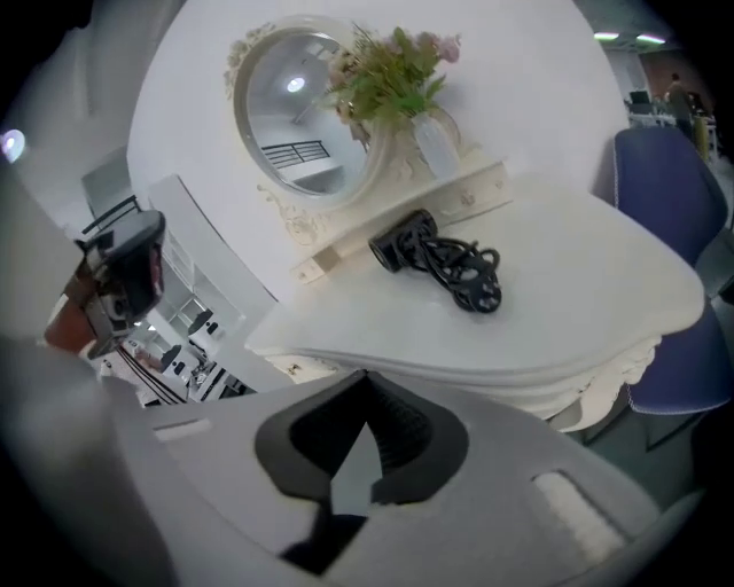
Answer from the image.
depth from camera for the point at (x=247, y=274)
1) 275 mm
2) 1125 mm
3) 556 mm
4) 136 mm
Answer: 2)
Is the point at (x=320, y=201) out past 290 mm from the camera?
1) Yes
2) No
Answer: 1)
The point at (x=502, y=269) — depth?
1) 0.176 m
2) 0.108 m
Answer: 1)
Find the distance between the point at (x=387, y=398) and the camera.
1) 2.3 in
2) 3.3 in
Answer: 2)
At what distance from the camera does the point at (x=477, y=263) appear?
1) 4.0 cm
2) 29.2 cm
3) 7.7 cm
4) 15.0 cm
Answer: 4)
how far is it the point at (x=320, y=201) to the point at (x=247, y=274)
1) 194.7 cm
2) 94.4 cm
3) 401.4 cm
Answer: 2)
